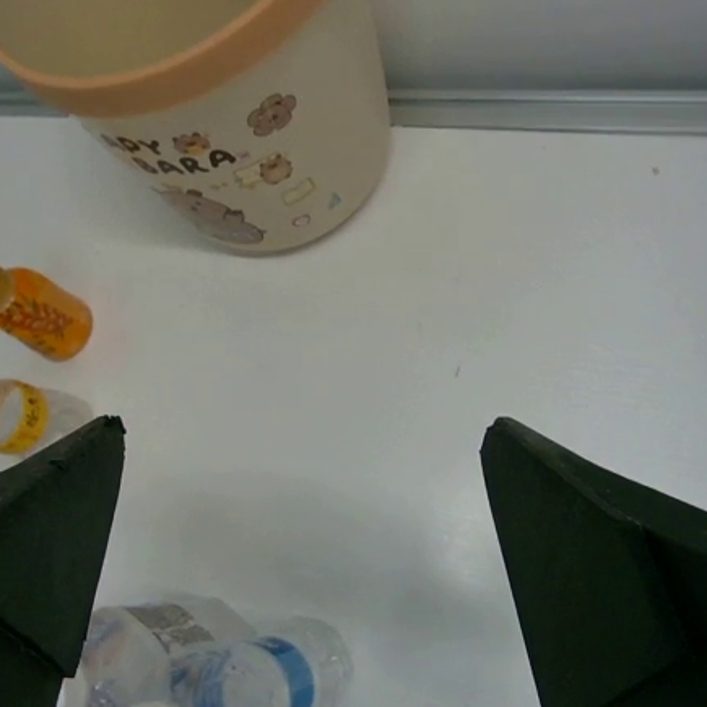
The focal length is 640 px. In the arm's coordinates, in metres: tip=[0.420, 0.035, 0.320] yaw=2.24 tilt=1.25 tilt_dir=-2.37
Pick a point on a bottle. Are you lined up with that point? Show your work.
Bottle: at (15, 298)
Going straight down, the gripper lands at: (444, 535)
Gap right in the image: about -0.312 m
Gap up in the image: about 0.182 m
Image right, in the arm's axes = (cos(yaw), sin(yaw)) = (cos(2.24), sin(2.24)) = (-0.620, 0.784)
Image up, in the arm's axes = (-sin(yaw), cos(yaw)) = (-0.784, -0.620)
Move = gap right * image right + gap up * image up = -0.312 * (-0.620, 0.784) + 0.182 * (-0.784, -0.620) = (0.051, -0.357) m
New position = tip + move = (0.420, 0.035) + (0.051, -0.357) = (0.471, -0.322) m
Distance to move = sqrt(0.051^2 + (-0.357)^2) = 0.361 m
Lined up (within 0.02 m)? 0.361 >= 0.02, so no
